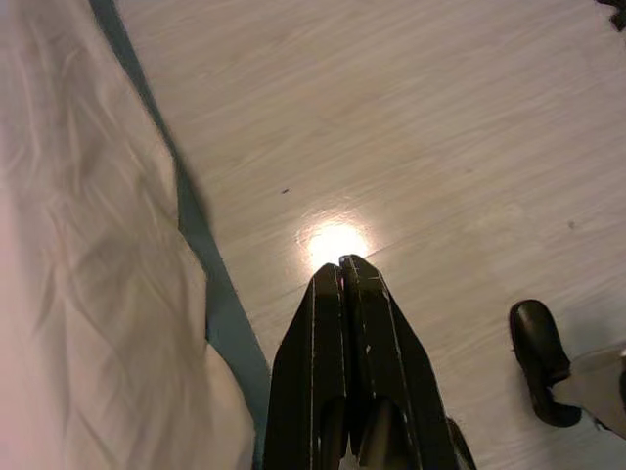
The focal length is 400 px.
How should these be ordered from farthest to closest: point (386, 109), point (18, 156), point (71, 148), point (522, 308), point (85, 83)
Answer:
1. point (386, 109)
2. point (522, 308)
3. point (85, 83)
4. point (71, 148)
5. point (18, 156)

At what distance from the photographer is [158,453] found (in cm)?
27.1

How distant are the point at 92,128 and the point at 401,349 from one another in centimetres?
41.7

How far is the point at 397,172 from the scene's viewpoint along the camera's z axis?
0.709 m

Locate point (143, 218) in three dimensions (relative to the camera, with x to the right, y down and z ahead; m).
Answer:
(-0.171, -0.013, 0.396)

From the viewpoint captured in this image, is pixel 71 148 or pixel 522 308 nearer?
pixel 71 148

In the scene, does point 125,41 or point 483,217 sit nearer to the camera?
point 483,217

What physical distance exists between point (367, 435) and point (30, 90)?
15.95 inches

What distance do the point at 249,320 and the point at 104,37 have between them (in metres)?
0.467

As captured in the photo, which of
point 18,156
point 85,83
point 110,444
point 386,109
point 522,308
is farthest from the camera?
point 386,109

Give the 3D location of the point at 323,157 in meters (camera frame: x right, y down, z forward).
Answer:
(0.015, -0.138, 0.730)

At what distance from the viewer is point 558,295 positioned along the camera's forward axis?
0.653 metres

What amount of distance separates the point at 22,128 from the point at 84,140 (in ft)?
0.189

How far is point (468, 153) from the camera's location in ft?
2.317

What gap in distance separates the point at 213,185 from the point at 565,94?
0.667 m

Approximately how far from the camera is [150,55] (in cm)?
81.7

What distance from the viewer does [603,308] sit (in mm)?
644

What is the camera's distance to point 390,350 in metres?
0.071

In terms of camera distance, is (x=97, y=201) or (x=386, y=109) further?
(x=386, y=109)

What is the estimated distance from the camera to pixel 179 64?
81.0cm

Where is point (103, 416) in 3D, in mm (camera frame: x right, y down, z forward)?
(-130, 113, 243)

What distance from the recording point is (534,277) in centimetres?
66.0

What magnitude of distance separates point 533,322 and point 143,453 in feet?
1.926
